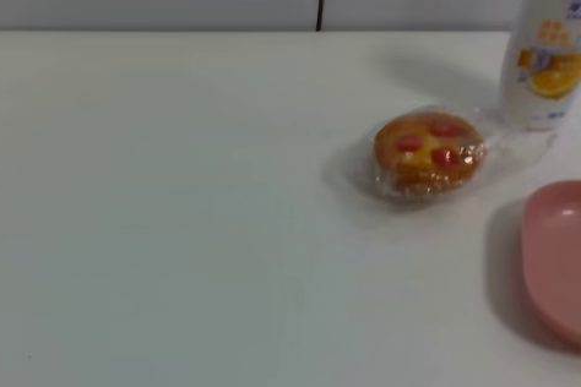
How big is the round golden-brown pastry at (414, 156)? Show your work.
Actual span ~ 7.1 cm
Edge pixels: (379, 170), (477, 133)
Span in pixels = sqrt((477 - 379)**2 + (170 - 133)**2) = 105 px
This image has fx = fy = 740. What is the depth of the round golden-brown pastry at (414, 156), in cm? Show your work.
Depth = focal length * actual span / span in pixels = 740 * 7.1 / 105 = 50.0 cm
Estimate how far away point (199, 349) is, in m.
0.435
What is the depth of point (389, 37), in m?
0.645
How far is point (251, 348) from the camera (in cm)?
43.5
